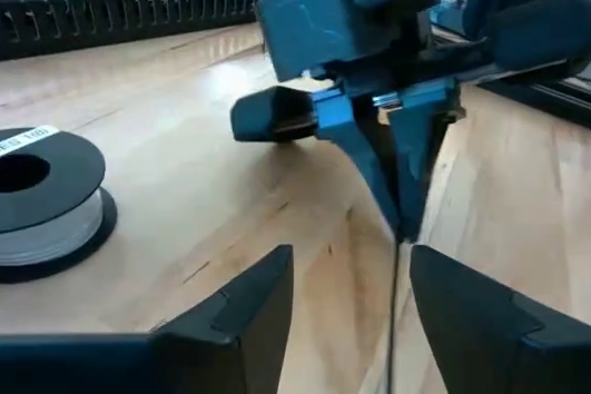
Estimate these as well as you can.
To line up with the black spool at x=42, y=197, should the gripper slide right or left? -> Left.
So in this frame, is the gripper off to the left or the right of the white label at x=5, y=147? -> Right.
